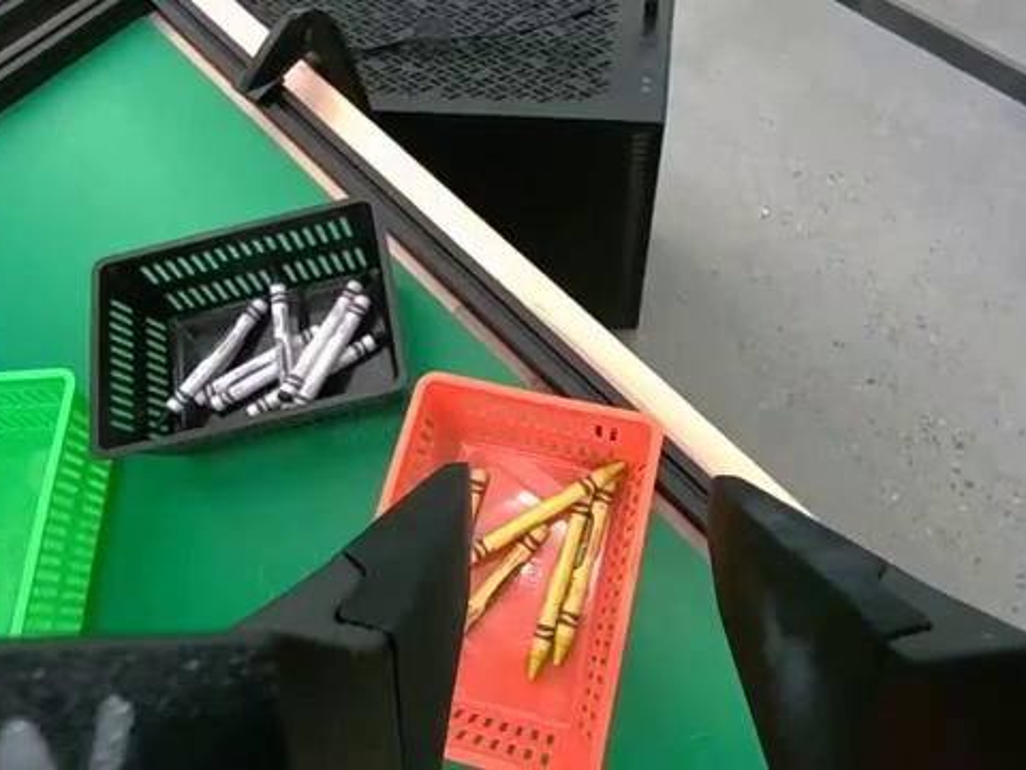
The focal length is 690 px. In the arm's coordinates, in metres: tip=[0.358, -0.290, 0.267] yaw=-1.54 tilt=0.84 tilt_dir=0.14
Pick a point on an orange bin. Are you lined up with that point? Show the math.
Orange bin: at (520, 578)
Spot straight below the gripper: (614, 647)
Offset right in the image ~ -0.044 m
Offset up in the image ~ 0.038 m
Image right, in the arm's axes = (cos(yaw), sin(yaw)) = (cos(-1.54), sin(-1.54)) = (0.031, -1.000)
Image up, in the arm's axes = (-sin(yaw), cos(yaw)) = (1.000, 0.031)
Move = offset right * image right + offset up * image up = -0.044 * (0.031, -1.000) + 0.038 * (1.000, 0.031) = (0.037, 0.045) m
New position = tip + move = (0.358, -0.290) + (0.037, 0.045) = (0.395, -0.245) m
Length of the move = sqrt(0.037**2 + 0.045**2) = 0.058 m
Lined up (within 0.02 m)? 0.058 >= 0.02, so no
